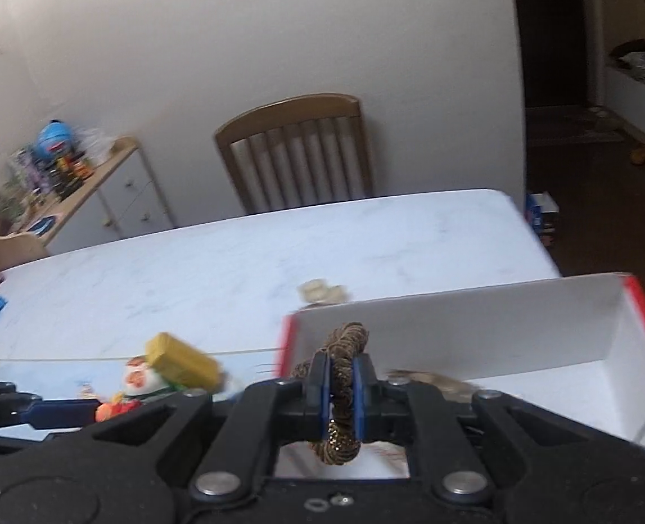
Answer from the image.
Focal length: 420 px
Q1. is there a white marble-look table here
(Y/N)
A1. Y

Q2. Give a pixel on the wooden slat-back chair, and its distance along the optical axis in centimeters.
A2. (x=296, y=152), 129.3cm

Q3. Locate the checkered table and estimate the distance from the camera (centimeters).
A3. no checkered table in view

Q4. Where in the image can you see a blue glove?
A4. no blue glove in view

